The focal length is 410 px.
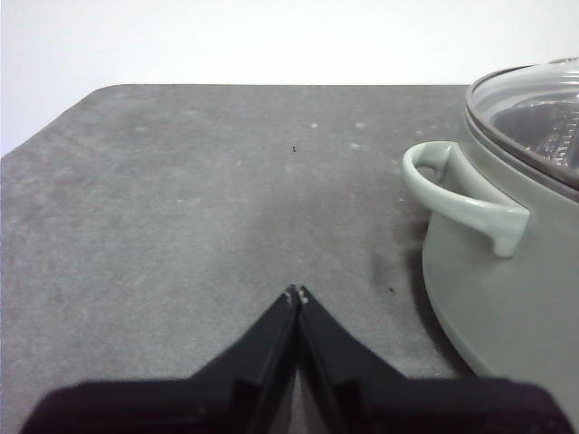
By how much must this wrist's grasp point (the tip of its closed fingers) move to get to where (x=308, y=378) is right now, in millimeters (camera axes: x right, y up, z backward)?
(3, -13, 31)

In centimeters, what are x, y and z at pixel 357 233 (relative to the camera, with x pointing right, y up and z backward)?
(5.5, -1.4, -36.5)

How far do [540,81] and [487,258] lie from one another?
0.487 ft

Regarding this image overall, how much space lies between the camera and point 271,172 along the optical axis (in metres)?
0.462

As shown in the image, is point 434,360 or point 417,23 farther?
point 417,23

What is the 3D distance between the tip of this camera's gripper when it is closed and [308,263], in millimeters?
200

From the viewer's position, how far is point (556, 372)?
17.9 centimetres

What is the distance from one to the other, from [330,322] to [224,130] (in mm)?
490

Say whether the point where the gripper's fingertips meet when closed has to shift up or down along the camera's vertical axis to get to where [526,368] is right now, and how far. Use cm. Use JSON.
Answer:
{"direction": "down", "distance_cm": 4.4}

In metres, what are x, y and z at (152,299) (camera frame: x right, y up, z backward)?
(-0.104, -0.059, -0.298)

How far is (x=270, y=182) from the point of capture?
44.2 cm

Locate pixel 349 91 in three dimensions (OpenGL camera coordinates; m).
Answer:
(0.091, 0.216, -0.706)

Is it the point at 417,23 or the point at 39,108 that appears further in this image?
the point at 39,108

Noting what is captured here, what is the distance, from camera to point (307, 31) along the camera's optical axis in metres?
0.692

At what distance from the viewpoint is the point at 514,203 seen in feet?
0.583

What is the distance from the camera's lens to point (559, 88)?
0.908ft

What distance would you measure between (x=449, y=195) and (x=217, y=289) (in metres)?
0.188

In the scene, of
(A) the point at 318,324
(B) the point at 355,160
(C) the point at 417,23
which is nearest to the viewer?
(A) the point at 318,324

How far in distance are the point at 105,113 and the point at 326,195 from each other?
39.3 centimetres

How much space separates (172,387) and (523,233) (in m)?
0.169

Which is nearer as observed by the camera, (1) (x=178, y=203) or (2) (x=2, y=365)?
(2) (x=2, y=365)

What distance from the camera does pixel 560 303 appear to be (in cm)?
17.1

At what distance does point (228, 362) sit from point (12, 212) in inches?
15.67

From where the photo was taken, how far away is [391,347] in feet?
0.867

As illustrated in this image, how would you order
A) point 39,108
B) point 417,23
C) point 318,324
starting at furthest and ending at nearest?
point 39,108 > point 417,23 > point 318,324

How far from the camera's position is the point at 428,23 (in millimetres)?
691

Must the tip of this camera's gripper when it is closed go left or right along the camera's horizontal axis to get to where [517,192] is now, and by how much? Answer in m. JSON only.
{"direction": "right", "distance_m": 0.095}
